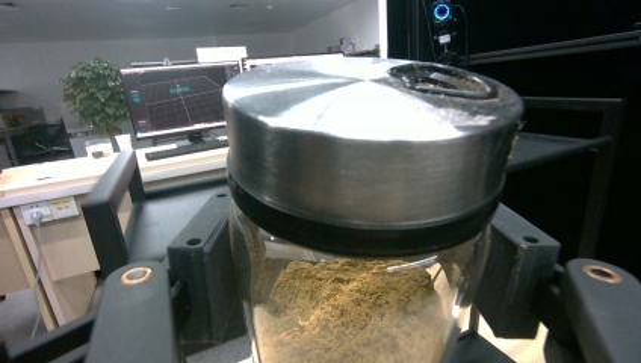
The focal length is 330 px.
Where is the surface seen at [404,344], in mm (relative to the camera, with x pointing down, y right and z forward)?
(35, 19, 70)

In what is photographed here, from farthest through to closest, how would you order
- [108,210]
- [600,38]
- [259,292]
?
[600,38], [108,210], [259,292]

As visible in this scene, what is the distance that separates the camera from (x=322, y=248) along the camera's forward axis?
0.062 meters

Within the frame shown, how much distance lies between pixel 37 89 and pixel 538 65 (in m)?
5.964

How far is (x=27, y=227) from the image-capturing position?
119.1 cm

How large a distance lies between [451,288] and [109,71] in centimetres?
385.4

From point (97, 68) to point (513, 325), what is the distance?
12.654ft

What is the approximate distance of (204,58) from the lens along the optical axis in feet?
12.151

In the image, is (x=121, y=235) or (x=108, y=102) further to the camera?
(x=108, y=102)

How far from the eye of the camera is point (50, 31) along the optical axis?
429.9cm

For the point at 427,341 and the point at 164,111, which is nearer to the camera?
the point at 427,341

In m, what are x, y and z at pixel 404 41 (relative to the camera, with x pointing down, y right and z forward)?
(-0.563, 0.346, 1.316)

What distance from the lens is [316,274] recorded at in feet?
0.213

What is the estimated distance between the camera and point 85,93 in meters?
3.048

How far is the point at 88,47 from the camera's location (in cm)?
476.6

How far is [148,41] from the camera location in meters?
5.137

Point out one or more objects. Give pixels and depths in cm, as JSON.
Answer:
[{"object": "lid", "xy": [369, 142], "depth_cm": 5.3}]

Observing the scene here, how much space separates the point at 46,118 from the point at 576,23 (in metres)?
6.044
